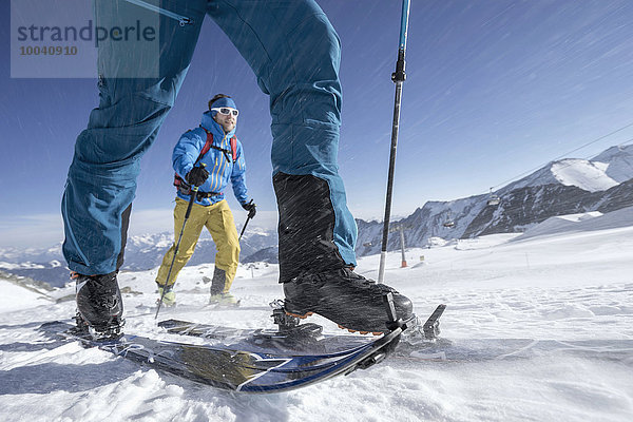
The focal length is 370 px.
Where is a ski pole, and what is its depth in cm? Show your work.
Position in the image: (177, 246)
Edges: (155, 319), (196, 186)
Size in pixels = sqrt((196 - 155)**2 + (319 - 186)**2) = 139 px
Physical size ~ 95.1 cm
Distance from the camera = focal length * physical size / size in pixels = 370 * 95.1 / 139 = 253.1 cm
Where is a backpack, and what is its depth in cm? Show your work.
Position in the image: (203, 152)
Edges: (176, 187), (234, 135)
Size in pixels = sqrt((234 - 176)**2 + (187 - 135)**2) = 78 px
Physical size ~ 56.2 cm
Distance from the camera = focal length * physical size / size in pixels = 370 * 56.2 / 78 = 266.6 cm
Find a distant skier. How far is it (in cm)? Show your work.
Position in the image: (209, 199)
Edges: (211, 301), (219, 94)
Size in pixels = sqrt((219 - 211)**2 + (301 - 94)**2) = 207 px
Physical size ~ 162.3 cm
Distance from the camera = focal length * physical size / size in pixels = 370 * 162.3 / 207 = 290.1 cm
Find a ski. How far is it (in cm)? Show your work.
Position in the image: (243, 359)
Edges: (40, 327), (382, 359)
Size in pixels = sqrt((382 - 40)**2 + (359 - 327)**2) = 343 px
Physical size ~ 96.8 cm
Distance from the camera = focal length * physical size / size in pixels = 370 * 96.8 / 343 = 104.4 cm
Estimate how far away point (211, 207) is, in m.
2.888
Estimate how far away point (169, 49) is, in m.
1.063
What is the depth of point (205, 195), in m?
2.806
